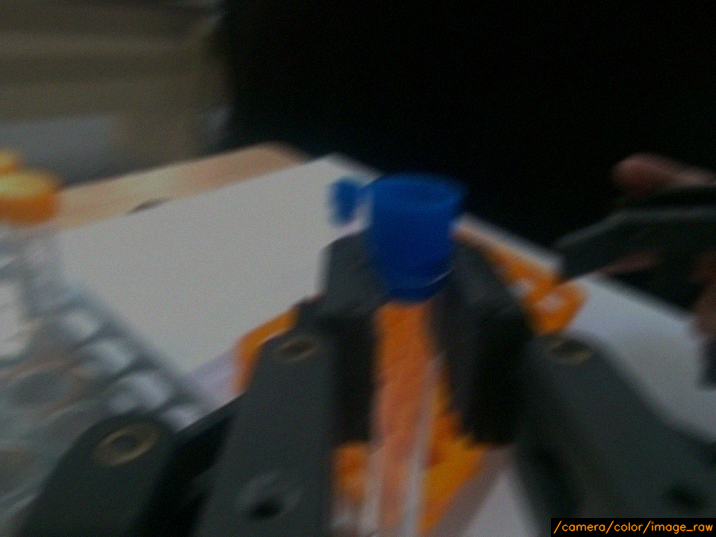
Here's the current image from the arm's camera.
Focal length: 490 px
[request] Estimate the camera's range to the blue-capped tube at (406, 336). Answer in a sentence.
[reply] The range from the camera to the blue-capped tube at (406, 336) is 0.097 m.
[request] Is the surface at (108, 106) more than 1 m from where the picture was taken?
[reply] yes
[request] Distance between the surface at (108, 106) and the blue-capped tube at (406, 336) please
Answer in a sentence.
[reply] The Euclidean distance from the surface at (108, 106) to the blue-capped tube at (406, 336) measures 1.745 m.
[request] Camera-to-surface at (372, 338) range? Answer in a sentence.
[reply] The depth at the surface at (372, 338) is 0.079 m.
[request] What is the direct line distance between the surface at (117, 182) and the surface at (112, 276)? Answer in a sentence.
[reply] The estimated distance from the surface at (112, 276) to the surface at (117, 182) is 0.200 m.
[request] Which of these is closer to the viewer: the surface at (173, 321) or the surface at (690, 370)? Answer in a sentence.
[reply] In the depth comparison of the surface at (173, 321) and the surface at (690, 370), the closer one is the surface at (173, 321).
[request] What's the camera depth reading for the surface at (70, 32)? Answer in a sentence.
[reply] The range from the camera to the surface at (70, 32) is 1.351 m.
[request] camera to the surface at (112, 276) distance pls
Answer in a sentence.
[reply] In this image, the depth of the surface at (112, 276) is roughly 0.340 m.
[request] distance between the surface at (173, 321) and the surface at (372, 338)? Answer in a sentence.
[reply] The straight-line distance between the surface at (173, 321) and the surface at (372, 338) is 0.269 m.
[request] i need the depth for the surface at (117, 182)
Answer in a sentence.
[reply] The distance between the camera and the surface at (117, 182) comes out to 0.498 m.
